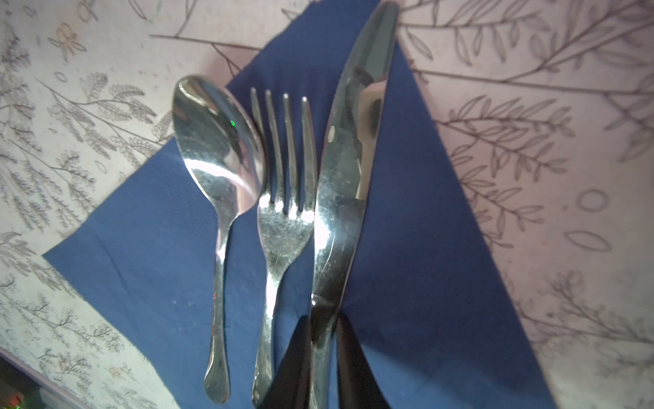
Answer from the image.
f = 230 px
In this photo, which way must the knife at column 355, row 115 travel vertically to reach the fork at column 284, row 227: up or down?
Down
Which direction, right or left, would a robot push the fork at column 284, row 227 to get it to the dark blue paper napkin at column 427, row 307?
Right
If the camera stays put, does the spoon at column 219, row 139 need to go right or left to end up horizontally centred?
Right
To get the spoon at column 219, row 139 to the fork at column 284, row 227, which way does it have to go in the frame: down or up?
Down
To end up at the knife at column 355, row 115, should the spoon at column 219, row 139 be nudged left or right?
Right
With the knife at column 355, row 115 as the fixed target, is the dark blue paper napkin at column 427, row 307 moved down or up in the image?
Up
